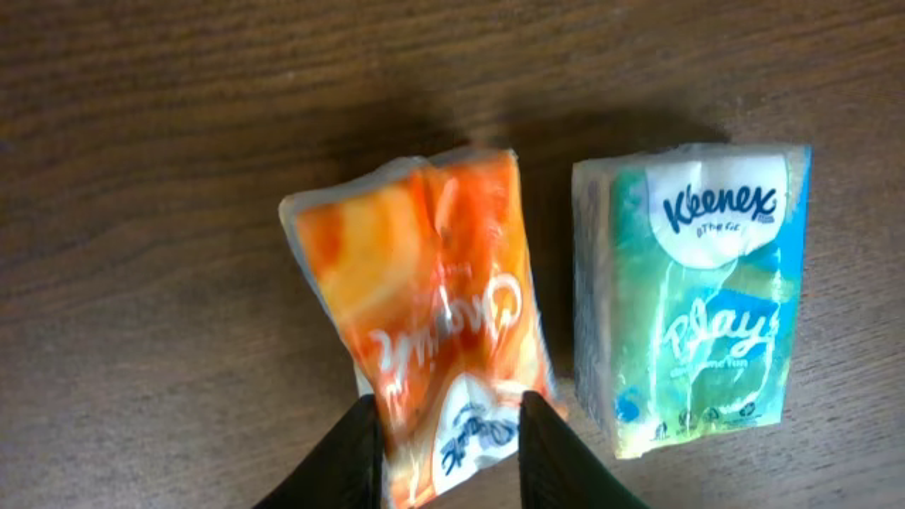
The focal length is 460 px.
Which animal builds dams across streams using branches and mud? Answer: The beaver
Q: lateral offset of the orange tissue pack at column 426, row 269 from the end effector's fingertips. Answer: Left by 5 millimeters.
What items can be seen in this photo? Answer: Two small plastic-wrapped packs, a dark wooden surface and the tips of a black gripper are in view.
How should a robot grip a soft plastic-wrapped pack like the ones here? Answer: Gently, by its sides, without crushing it.
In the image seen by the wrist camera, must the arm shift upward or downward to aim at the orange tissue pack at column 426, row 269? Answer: Up.
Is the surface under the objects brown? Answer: Yes, the surface is brown.
